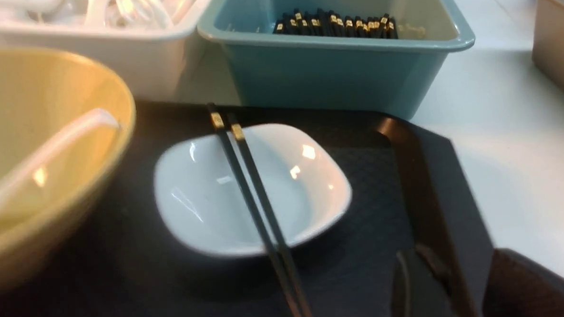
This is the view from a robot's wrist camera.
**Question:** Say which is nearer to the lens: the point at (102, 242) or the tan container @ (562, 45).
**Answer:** point at (102, 242)

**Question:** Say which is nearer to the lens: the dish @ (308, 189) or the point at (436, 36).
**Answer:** dish @ (308, 189)

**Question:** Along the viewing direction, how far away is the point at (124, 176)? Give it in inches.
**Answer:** 13.6

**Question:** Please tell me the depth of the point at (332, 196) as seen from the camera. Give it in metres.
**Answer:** 0.287

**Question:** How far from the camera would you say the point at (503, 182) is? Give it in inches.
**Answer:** 13.3

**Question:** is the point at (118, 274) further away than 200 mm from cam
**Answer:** yes

